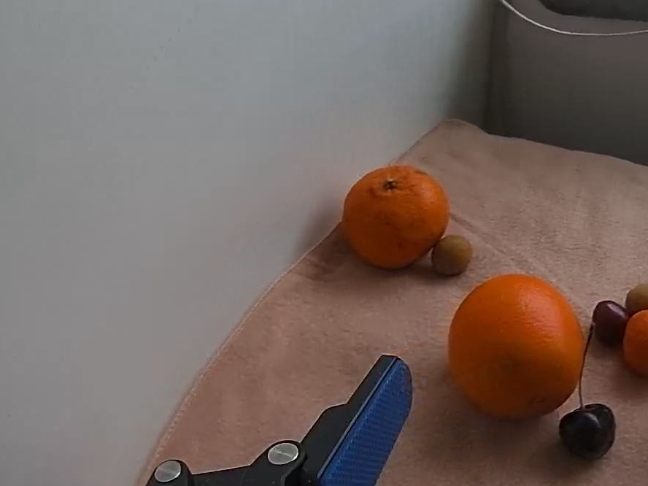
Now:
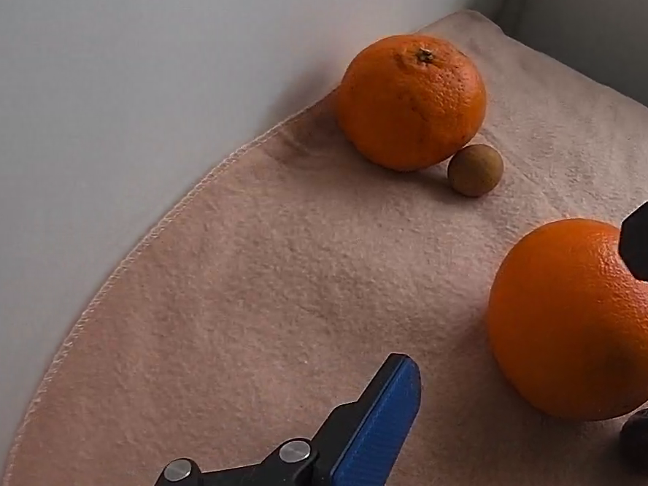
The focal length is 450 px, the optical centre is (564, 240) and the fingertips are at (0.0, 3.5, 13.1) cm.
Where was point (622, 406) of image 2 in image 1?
[535, 401]
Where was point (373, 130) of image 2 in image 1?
[368, 244]
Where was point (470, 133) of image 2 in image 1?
[437, 229]
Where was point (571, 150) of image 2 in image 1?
[537, 218]
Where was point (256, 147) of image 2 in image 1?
[293, 272]
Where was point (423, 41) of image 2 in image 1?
[388, 172]
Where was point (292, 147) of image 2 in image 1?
[319, 267]
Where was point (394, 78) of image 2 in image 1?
[371, 205]
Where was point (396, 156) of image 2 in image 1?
[388, 259]
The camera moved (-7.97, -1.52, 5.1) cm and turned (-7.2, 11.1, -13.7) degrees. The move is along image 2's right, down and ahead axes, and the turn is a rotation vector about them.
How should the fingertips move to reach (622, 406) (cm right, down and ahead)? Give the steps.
Same point in image 1: (535, 401)
Lens distortion: small
With the camera's turn undone = (535, 401) rotated by (7.2, -11.1, 13.7) degrees = (417, 323)
Parallax in x = 417 - 622 = -205 px
Pixels from centre = 417 - 564 = -147 px
Depth = (focal length * move right - pixels from centre * move ahead) / parallax = (450 * (-7.97) - (-147) * 5.1) / (-205) = (-3586.5 - (-749.7)) / (-205) = -2836.8 / (-205) = 13.8 cm
Right of the camera ≈ 1.9 cm
Down from the camera ≈ 5.4 cm
From the fingertips = (right, down, depth) - fingertips = (1.9, 5.4, 13.8) - (0.0, 3.5, 13.1) = (1.9, 1.9, 0.7) cm
If I closed now, would that point be between the fingertips? no
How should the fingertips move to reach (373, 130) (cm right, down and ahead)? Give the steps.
Same point in image 1: (368, 244)
Lens distortion: significant, but it mostly cancels in the depth
With the camera's turn undone = (368, 244) rotated by (7.2, -11.1, 13.7) degrees = (263, 121)
Parallax in x = 263 - 373 = -110 px
Pixels from centre = 263 - 564 = -301 px
Depth = (focal length * move right - pixels from centre * move ahead) / parallax = (450 * (-7.97) - (-301) * 5.1) / (-110) = (-3586.5 - (-1535.1)) / (-110) = -2051.4 / (-110) = 18.6 cm
Right of the camera ≈ -8.6 cm
Down from the camera ≈ -5.0 cm
From the fingertips = (right, down, depth) - fingertips = (-8.6, -5.0, 18.6) - (0.0, 3.5, 13.1) = (-8.6, -8.5, 5.5) cm
If I closed now, would that point be between the fingertips? no
